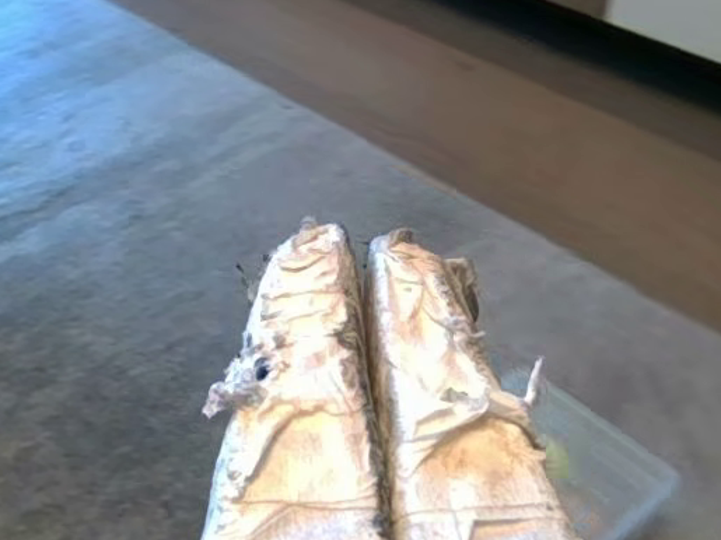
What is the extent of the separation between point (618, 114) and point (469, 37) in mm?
325

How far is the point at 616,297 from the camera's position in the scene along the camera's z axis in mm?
1075

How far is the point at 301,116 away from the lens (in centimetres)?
139.5

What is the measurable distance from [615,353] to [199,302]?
0.48m

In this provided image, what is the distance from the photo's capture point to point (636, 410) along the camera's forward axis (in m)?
0.94

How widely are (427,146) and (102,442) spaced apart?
666 millimetres

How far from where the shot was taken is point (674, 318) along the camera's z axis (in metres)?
1.05

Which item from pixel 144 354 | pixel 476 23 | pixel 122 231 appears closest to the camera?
pixel 144 354

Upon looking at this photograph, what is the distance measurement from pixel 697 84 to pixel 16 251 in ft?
3.46

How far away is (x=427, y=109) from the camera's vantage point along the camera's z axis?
1411 mm

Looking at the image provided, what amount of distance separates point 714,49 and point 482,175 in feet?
1.16

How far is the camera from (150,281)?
3.595ft

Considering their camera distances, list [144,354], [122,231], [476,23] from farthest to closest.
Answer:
[476,23] > [122,231] > [144,354]

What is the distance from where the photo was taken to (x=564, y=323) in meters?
1.04

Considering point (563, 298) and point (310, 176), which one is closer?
point (563, 298)

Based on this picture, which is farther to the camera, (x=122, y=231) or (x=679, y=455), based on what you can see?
(x=122, y=231)

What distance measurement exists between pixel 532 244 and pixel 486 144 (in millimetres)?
238

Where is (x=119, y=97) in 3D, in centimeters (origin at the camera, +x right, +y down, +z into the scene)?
(-39.4, -28.1, 144.8)

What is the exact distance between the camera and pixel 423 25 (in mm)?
1634

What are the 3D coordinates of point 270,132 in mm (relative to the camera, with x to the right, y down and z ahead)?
(-138, -206, 1359)

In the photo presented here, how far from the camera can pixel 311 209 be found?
1.18 metres

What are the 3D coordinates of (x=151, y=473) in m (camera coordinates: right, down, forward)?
(-0.209, 0.203, 0.874)

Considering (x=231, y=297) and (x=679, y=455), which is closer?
(x=679, y=455)
